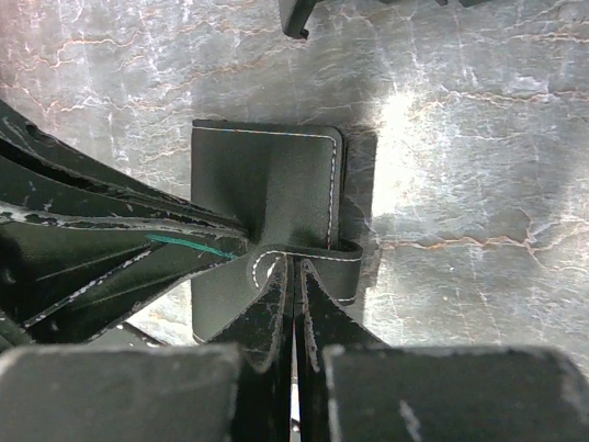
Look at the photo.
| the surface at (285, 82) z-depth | 18 centimeters |
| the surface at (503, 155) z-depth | 14 centimeters |
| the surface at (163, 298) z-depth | 24 centimeters |
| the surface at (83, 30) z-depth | 23 centimeters |
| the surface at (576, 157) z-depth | 13 centimeters |
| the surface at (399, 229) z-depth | 16 centimeters |
